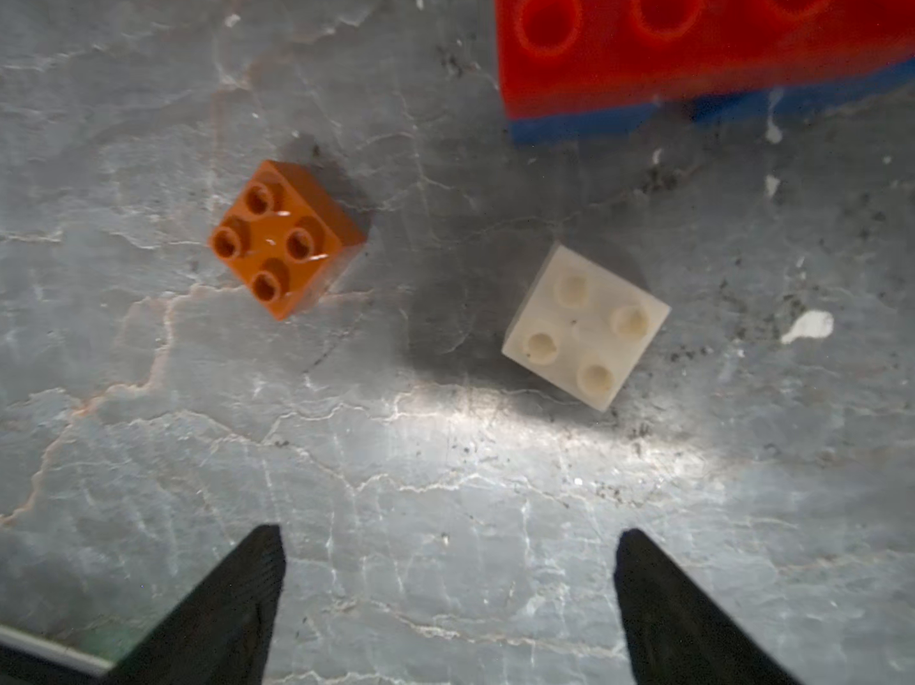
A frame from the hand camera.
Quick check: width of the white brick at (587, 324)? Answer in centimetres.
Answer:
3.2 centimetres
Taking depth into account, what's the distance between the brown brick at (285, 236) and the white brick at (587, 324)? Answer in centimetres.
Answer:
8.3 centimetres
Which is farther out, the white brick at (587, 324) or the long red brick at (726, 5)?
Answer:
the white brick
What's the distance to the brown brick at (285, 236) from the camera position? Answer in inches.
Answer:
4.6 inches
